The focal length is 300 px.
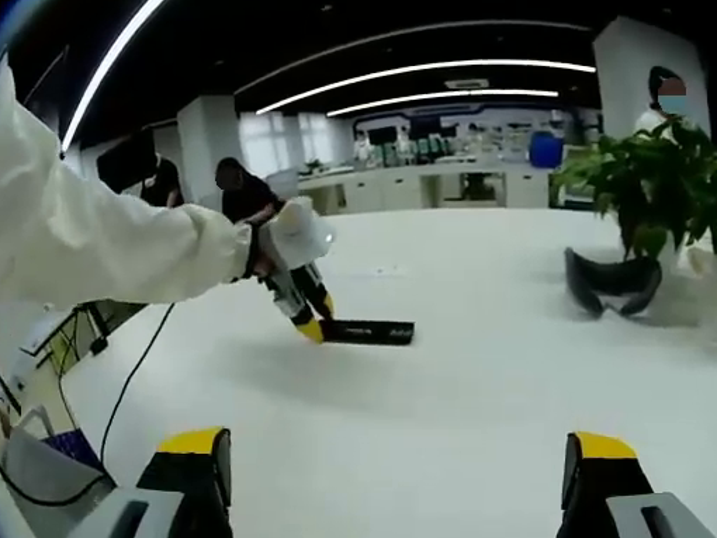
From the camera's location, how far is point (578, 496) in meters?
0.05

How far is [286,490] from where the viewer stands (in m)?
0.21

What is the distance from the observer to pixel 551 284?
449mm

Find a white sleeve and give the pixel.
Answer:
(97, 261)

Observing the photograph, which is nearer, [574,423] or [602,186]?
[574,423]

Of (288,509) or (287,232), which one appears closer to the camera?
(288,509)

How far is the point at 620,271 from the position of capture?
1.076 feet

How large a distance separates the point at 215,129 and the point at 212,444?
4.15 meters

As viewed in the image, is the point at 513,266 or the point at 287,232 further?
the point at 513,266

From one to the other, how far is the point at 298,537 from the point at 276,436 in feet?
0.41

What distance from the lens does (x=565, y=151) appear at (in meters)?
1.82

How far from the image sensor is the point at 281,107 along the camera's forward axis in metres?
4.62

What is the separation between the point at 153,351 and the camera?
0.49 metres

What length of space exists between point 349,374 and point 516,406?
0.663ft

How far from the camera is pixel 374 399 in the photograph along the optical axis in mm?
306

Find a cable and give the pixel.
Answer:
(127,382)

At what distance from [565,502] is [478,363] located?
283mm

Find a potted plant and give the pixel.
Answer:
(668,205)

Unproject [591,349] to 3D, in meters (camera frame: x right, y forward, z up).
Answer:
(0.295, 0.283, -0.099)

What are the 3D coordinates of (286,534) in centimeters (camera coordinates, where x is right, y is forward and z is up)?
(-7.0, 16.8, -21.8)
